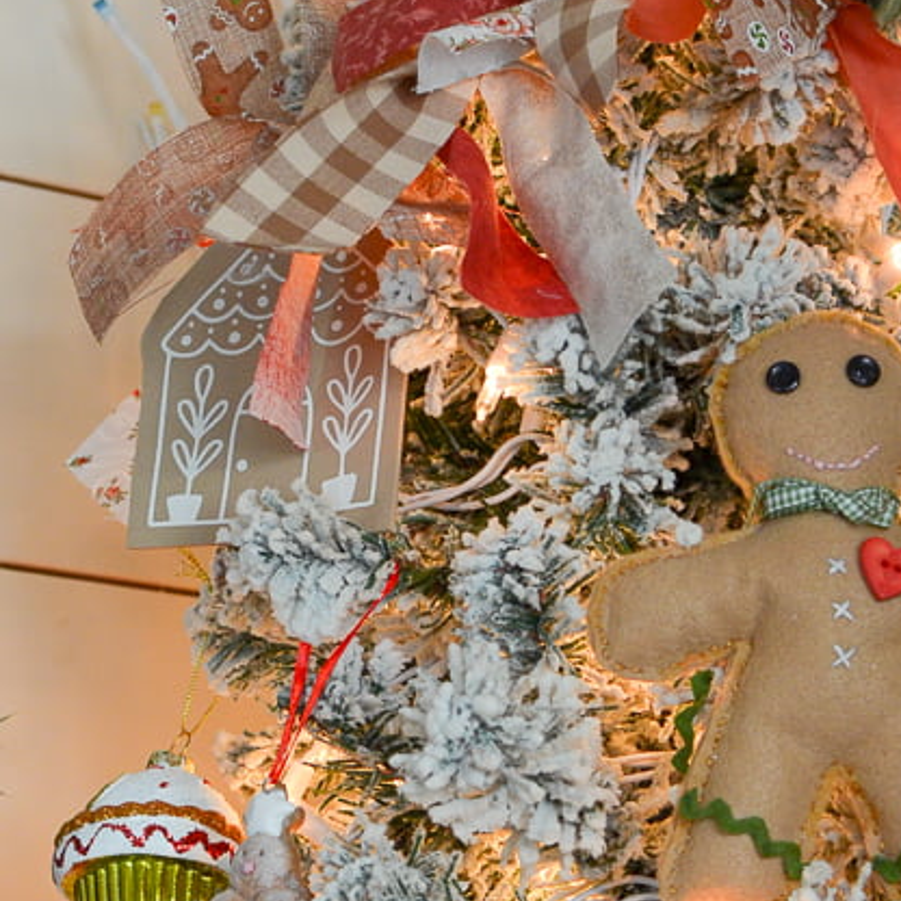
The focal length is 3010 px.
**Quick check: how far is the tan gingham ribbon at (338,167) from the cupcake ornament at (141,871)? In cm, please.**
The distance separating the tan gingham ribbon at (338,167) and the cupcake ornament at (141,871) is roughly 25.2 cm.

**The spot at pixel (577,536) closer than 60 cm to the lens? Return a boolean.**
False

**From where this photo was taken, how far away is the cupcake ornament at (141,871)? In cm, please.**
The estimated depth of the cupcake ornament at (141,871) from the camera is 105.1 cm.

